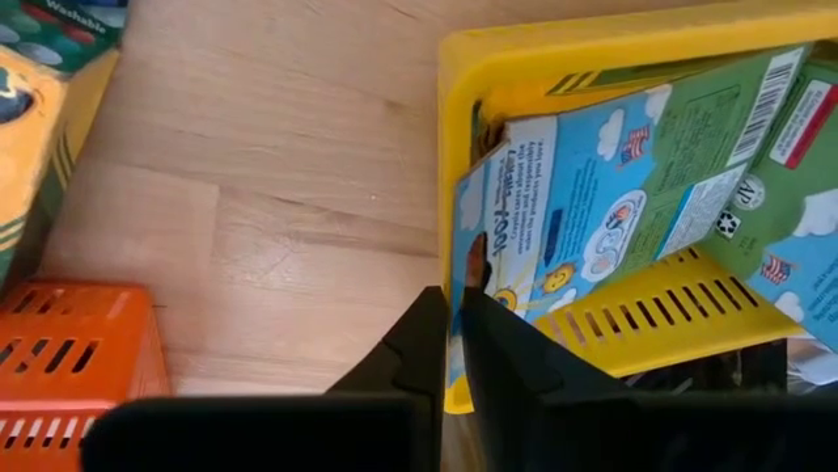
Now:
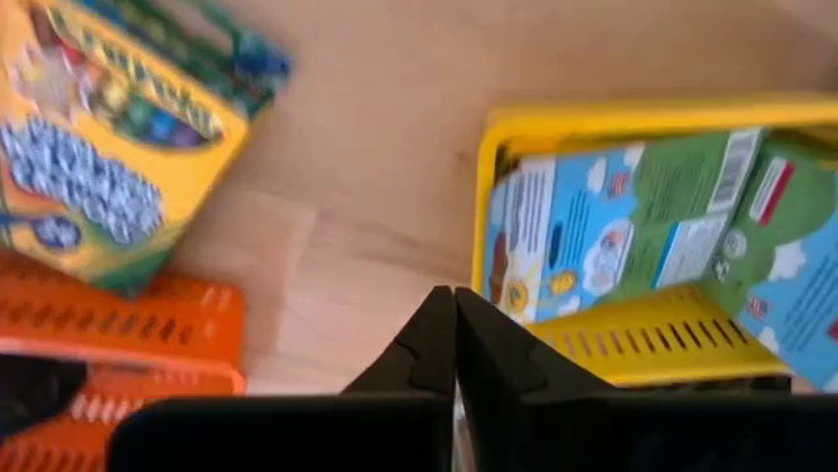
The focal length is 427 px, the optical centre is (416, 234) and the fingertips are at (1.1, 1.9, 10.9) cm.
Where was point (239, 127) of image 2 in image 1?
[51, 85]
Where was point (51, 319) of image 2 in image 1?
out of view
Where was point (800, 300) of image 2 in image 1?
[835, 260]
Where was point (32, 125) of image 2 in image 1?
out of view
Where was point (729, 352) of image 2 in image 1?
[738, 318]
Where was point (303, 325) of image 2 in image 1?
[234, 321]
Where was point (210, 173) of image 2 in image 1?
[31, 151]
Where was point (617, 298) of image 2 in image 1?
[615, 277]
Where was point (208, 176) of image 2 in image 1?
[30, 155]
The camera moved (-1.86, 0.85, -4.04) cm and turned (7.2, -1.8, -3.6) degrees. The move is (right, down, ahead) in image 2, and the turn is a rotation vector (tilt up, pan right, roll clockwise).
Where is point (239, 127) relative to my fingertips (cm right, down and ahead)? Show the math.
In image 1: (51, 85)
Lens distortion: small
Corrected for the turn = (51, 85) rotated by (-7.2, 1.8, 3.6) degrees = (94, 125)
Shift in x = 94 - 239 = -145 px
Pixels from centre = 94 - 416 = -322 px
Depth = (focal length * move right - pixels from centre * move ahead) / shift = (427 * (-1.86) - (-322) * (-4.04)) / (-145) = (-794.22 - 1300.88) / (-145) = -2095.1 / (-145) = 14.4 cm
Right of the camera = (x - centre x) * depth / focal length = (239 - 416) * 14.4 / 427 = -6.0 cm
Down from the camera = (y - centre y) * depth / focal length = (127 - 234) * 14.4 / 427 = -3.6 cm
From the fingertips = (right, down, depth) - fingertips = (-6.0, -3.6, 14.4) - (1.1, 1.9, 10.9) = (-7.1, -5.5, 3.5) cm
Would closing now pinch that exact spot? no
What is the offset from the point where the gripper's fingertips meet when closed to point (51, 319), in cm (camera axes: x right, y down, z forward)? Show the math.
In image 1: out of view, so can't triangulate
Depth: about 15.8 cm
Right of the camera: about -13.7 cm
Down from the camera: about 3.2 cm
From the fingertips = (right, down, depth) - fingertips = (-13.7, 3.2, 15.8) - (1.1, 1.9, 10.9) = (-14.8, 1.3, 4.9) cm
Would closing now pinch that exact spot? no
